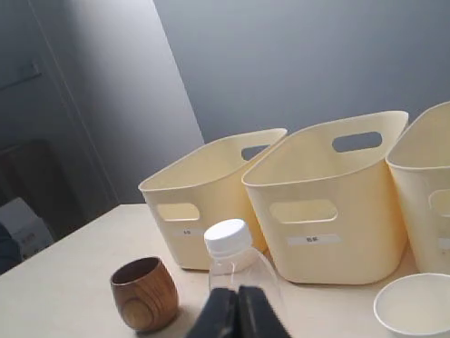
<question>Measure the sideways offset of the bottle near (233, 254) from the jaws.</question>
<answer>2 millimetres to the left, approximately.</answer>
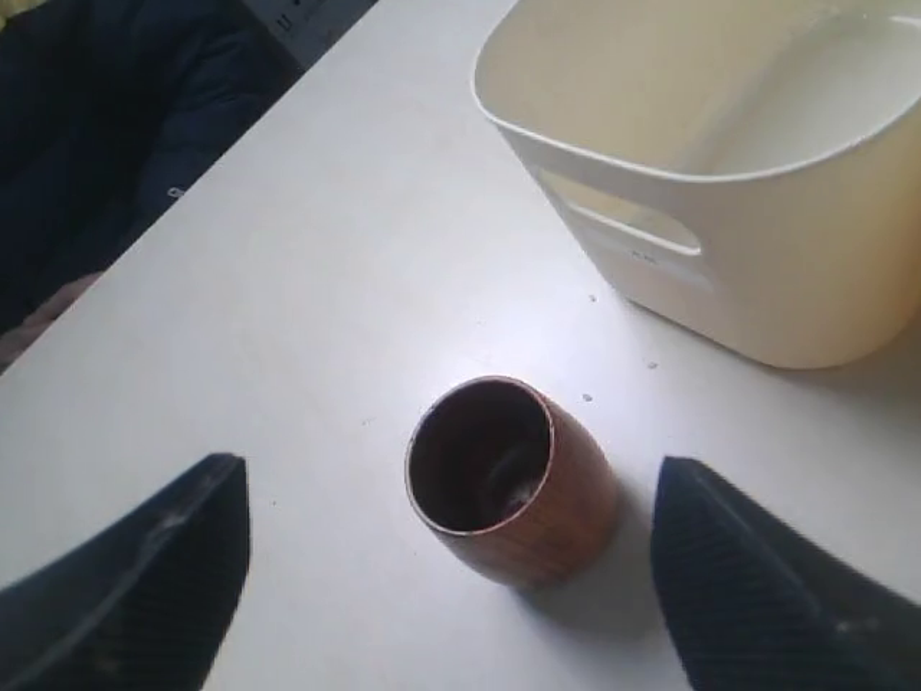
<question>Measure the sideways offset of the cup near (504, 480) from the jaws.</question>
<answer>24 millimetres to the right, approximately.</answer>
